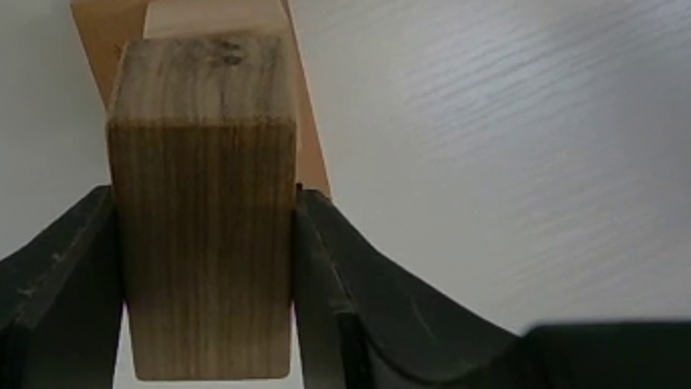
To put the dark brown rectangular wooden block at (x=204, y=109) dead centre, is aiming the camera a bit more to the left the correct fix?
yes
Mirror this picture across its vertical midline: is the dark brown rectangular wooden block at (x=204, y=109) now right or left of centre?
right
